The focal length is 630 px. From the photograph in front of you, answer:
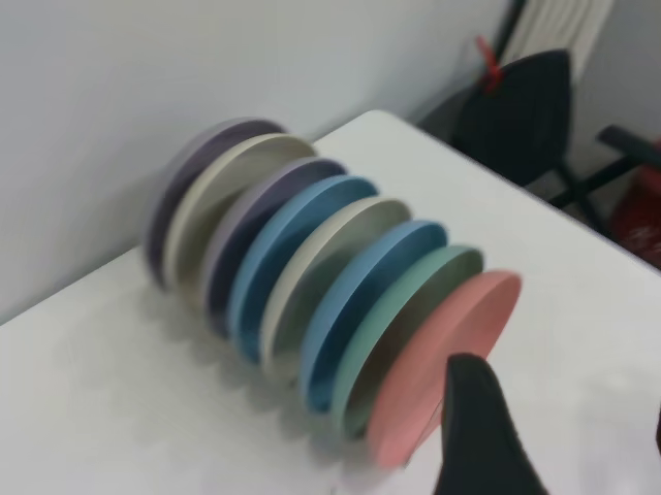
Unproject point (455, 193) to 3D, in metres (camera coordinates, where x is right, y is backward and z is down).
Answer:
(0.145, -0.774, -0.075)

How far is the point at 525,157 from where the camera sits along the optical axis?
1.40 m

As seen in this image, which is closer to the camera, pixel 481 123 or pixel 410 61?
pixel 410 61

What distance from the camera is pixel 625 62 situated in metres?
1.55

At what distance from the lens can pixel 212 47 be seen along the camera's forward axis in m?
0.56

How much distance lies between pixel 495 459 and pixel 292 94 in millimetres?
660

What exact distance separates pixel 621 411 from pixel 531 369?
85mm

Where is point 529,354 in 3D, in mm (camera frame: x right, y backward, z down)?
(183, -608, 96)

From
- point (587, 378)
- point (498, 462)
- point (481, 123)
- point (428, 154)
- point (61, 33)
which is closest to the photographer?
point (498, 462)

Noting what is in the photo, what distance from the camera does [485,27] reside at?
1.08 metres

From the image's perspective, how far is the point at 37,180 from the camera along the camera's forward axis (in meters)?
0.49

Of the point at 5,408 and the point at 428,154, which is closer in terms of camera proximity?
the point at 5,408

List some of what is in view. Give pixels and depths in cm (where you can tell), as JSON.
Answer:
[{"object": "pink plate", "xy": [441, 364]}, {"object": "dark chair", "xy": [517, 112], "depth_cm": 132.1}]

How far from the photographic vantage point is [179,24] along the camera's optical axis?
51.4cm

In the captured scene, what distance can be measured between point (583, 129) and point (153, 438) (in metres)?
1.52

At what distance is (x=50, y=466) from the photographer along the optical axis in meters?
0.47

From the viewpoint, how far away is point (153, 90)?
0.53 metres

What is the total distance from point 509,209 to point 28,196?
0.53m
